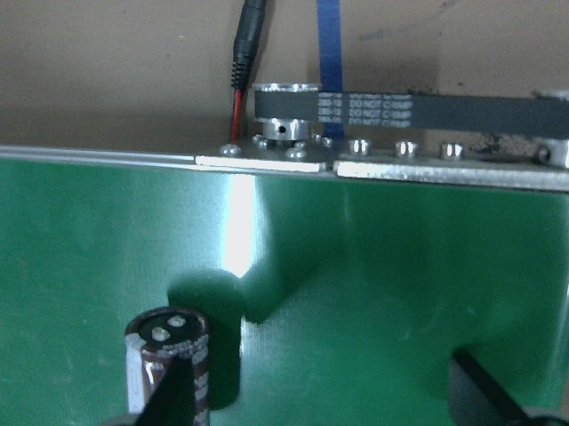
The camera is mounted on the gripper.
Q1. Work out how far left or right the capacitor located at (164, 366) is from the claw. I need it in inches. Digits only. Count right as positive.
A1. -2.1

